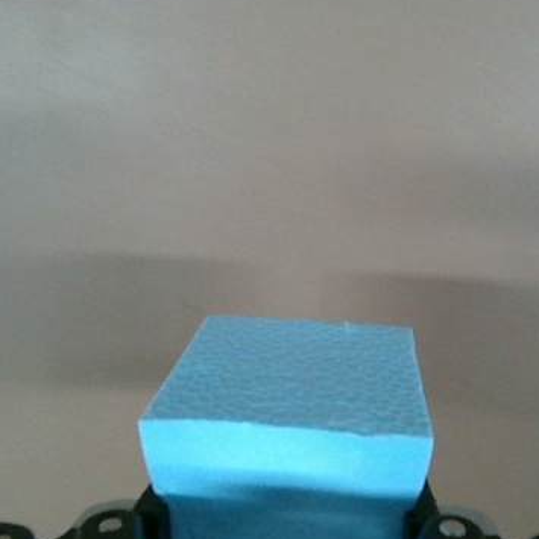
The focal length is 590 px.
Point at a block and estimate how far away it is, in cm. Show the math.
Location: (286, 431)
Opposite edges: (150, 473), (426, 477)
Size in the image = √((426 − 150)² + (477 − 473)²) = 276 px
Physical size ≈ 6.1 cm
Depth = focal length × physical size ÷ size in the image = 590 × 6.1 ÷ 276 = 13.0 cm
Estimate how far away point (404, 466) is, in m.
0.129
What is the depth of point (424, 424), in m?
0.132
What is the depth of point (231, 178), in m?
0.276
